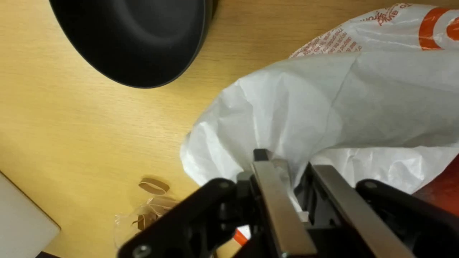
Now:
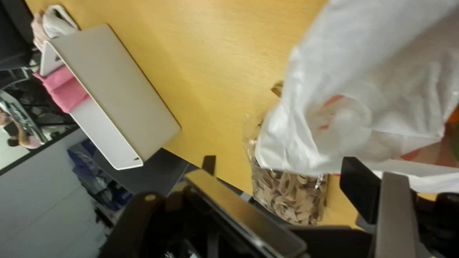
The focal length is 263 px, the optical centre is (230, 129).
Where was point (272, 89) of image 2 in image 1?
[140, 185]
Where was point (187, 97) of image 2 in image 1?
[59, 195]
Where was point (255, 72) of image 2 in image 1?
[121, 168]
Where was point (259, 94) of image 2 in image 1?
[131, 188]
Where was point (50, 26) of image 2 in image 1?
out of view
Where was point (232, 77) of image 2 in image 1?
[101, 173]
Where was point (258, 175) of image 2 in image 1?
out of view
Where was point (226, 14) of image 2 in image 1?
[78, 116]
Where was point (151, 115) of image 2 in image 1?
[13, 224]
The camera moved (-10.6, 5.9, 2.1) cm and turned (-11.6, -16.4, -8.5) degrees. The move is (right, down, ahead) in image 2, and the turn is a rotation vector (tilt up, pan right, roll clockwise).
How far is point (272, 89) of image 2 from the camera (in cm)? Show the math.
Same point in image 1: (140, 185)
Lens distortion: small
Without the rotation = (140, 185) rotated by (11.6, 16.4, 8.5) degrees = (217, 122)
Parallax in x = 217 - 272 = -55 px
Pixels from centre = 217 - 230 = -13 px
Depth = (focal length * move right - pixels from centre * move ahead) / parallax = (263 * (-10.6) - (-13) * 2.1) / (-55) = (-2787.8 - (-27.3)) / (-55) = -2760.5 / (-55) = 50.2 cm
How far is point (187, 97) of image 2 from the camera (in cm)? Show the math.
Same point in image 1: (59, 195)
Lens distortion: small
Without the rotation = (59, 195) rotated by (11.6, 16.4, 8.5) degrees = (151, 119)
Parallax in x = 151 - 187 = -36 px
Pixels from centre = 151 - 230 = -79 px
Depth = (focal length * move right - pixels from centre * move ahead) / parallax = (263 * (-10.6) - (-79) * 2.1) / (-36) = (-2787.8 - (-165.9)) / (-36) = -2621.9 / (-36) = 72.8 cm
